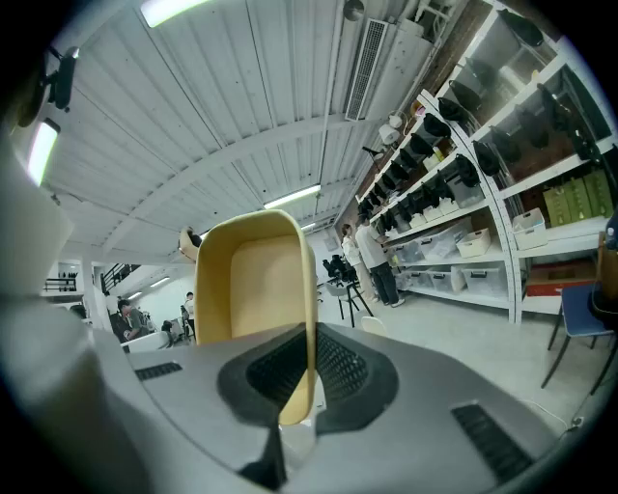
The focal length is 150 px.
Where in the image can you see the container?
[253,290]

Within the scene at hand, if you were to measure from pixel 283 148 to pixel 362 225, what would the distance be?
6.007 feet

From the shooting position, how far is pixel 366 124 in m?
2.044

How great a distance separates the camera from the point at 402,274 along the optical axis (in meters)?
2.155

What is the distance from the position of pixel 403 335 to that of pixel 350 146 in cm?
333.2

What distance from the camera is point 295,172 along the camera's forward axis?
284.3 centimetres

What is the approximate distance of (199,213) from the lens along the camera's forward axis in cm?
269.1

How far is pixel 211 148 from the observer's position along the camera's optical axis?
149.6 cm

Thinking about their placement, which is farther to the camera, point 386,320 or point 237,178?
point 237,178

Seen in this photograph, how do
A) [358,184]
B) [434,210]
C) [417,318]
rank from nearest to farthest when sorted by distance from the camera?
[434,210] < [417,318] < [358,184]

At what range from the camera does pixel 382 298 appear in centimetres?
229.2

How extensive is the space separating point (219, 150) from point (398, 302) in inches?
137.18

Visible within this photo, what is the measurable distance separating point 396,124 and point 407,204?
0.949 metres

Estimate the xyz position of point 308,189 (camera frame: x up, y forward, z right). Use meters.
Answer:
(1.283, 2.891, -0.039)

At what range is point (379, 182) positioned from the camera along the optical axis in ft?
6.160

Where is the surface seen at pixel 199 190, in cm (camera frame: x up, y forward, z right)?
(107.4, 210.3, -195.2)

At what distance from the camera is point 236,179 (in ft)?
7.631

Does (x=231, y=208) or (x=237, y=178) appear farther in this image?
(x=231, y=208)
